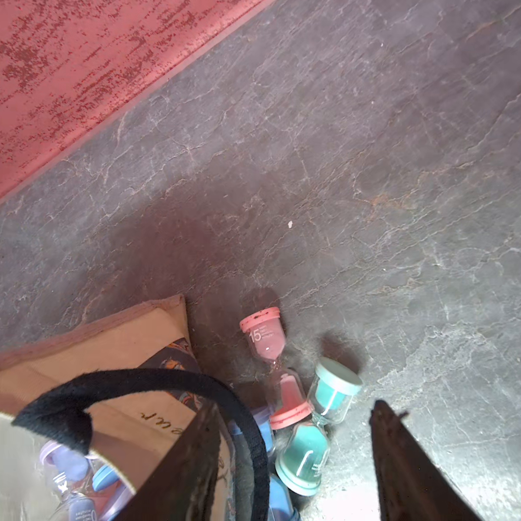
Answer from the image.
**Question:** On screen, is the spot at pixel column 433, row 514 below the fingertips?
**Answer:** yes

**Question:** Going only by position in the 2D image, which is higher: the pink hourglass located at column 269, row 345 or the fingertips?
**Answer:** the pink hourglass located at column 269, row 345

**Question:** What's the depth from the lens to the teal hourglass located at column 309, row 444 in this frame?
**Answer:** about 269 millimeters

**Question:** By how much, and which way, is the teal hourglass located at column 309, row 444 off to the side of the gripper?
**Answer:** 17 millimeters to the right

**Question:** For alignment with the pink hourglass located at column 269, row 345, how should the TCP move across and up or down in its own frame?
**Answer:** 22 millimeters to the left, 112 millimeters down

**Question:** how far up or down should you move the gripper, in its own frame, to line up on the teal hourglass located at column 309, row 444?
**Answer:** 177 millimeters down

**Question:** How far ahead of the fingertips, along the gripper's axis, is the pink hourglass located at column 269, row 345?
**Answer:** about 156 millimeters

